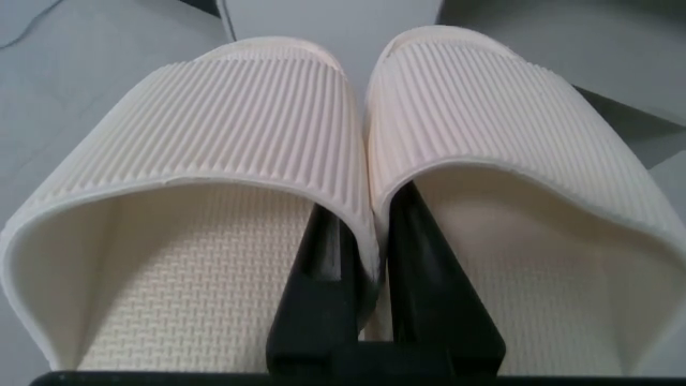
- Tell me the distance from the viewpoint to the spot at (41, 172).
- 71.2 centimeters.
